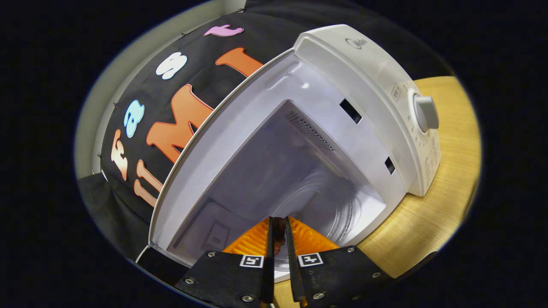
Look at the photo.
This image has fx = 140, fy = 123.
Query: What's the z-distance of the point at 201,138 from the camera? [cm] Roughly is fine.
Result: 7 cm.
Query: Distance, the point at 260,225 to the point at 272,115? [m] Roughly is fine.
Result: About 0.11 m, straight-line.
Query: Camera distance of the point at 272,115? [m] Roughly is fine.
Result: Looks like 0.08 m.
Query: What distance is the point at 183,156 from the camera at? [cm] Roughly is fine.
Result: Roughly 7 cm from the viewpoint.
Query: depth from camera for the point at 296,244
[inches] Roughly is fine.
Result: Somewhere near 3 in.
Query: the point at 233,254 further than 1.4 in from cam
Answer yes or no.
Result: Yes
